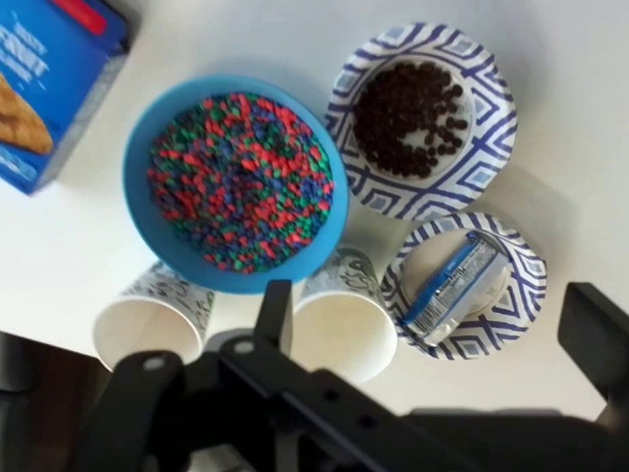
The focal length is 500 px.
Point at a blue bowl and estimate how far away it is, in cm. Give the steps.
Pixel: (173, 250)
Edge pixels: (131, 216), (338, 150)
Apparent size = √((338 - 131)² + (216 - 150)²) = 217 px
Real size ≈ 17.3 cm
Depth = focal length × real size / apparent size = 500 × 17.3 / 217 = 39.9 cm
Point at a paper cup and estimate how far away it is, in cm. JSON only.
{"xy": [155, 316], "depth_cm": 47.2}
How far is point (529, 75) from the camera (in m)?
0.404
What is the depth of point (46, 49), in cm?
36.9
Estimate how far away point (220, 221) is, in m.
0.436
